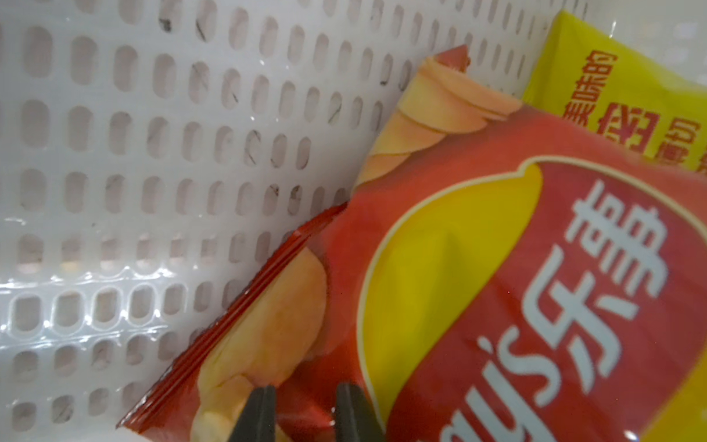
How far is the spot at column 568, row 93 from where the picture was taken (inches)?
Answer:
6.7
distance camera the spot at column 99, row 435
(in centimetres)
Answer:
12.4
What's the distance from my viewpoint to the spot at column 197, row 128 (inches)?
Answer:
4.3
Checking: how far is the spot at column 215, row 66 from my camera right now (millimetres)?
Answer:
106
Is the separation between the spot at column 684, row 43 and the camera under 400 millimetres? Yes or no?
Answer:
Yes.
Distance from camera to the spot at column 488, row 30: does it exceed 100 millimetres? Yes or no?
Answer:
Yes.
